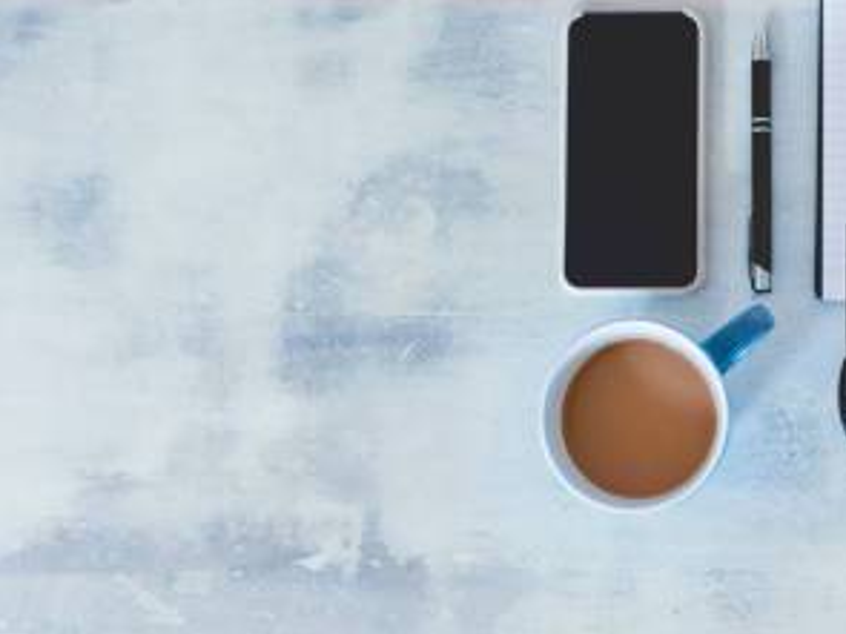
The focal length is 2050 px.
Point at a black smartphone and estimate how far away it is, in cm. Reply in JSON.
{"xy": [632, 150], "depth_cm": 103.3}
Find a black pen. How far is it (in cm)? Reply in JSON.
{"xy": [761, 164], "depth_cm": 103.3}
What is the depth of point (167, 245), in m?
1.05
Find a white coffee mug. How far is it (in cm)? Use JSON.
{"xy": [675, 342], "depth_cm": 96.6}
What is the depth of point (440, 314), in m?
1.04
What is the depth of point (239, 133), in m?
1.06
